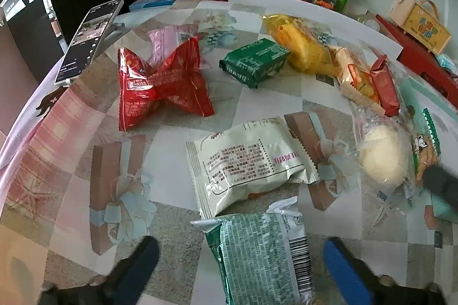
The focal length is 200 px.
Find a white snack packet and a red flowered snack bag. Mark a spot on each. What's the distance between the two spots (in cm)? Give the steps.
White snack packet: pixel (247, 159), depth ≈ 13.5 cm
Red flowered snack bag: pixel (177, 82), depth ≈ 13.0 cm
Difference across the image ≈ 7.6 cm
Depth difference = 13.5 − 13.0 = 0.5 cm
Total distance = √(difference across the image² + depth difference²) = √(7.6² + 0.5²) = 7.6 cm
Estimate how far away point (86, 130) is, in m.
0.14
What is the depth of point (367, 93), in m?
0.17
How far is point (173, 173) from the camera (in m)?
0.14
